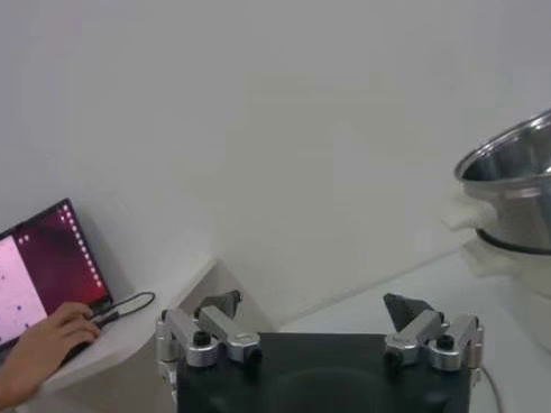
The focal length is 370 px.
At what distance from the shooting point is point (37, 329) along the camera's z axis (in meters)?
0.568

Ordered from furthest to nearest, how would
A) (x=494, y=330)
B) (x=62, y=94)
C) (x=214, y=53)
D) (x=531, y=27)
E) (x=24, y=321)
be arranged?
(x=24, y=321), (x=62, y=94), (x=214, y=53), (x=531, y=27), (x=494, y=330)

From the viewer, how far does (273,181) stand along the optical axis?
30.40 inches

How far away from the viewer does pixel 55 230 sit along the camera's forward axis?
2.827 ft

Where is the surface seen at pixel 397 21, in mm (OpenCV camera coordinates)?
(221, -333, 651)

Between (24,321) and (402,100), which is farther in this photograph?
(24,321)

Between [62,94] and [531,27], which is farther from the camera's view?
[62,94]

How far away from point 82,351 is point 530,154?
71.9 cm

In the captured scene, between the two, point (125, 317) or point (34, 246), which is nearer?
point (125, 317)

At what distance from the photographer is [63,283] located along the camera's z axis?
872 mm

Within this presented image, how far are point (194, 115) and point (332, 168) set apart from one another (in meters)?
0.307

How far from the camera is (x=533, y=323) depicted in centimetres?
38.6

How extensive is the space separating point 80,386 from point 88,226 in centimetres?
42.5

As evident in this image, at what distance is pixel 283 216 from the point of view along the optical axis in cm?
78.4

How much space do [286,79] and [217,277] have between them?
457 millimetres

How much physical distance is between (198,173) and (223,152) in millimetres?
76

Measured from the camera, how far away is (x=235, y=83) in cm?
74.5

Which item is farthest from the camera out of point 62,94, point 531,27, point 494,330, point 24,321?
point 24,321

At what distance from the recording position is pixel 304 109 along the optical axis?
72.5 centimetres

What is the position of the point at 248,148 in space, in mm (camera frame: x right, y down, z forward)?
(-54, -119, 769)

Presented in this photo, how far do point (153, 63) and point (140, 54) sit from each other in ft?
0.104

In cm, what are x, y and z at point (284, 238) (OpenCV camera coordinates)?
(2.1, 6.8, 79.4)

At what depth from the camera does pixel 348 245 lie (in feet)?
2.511
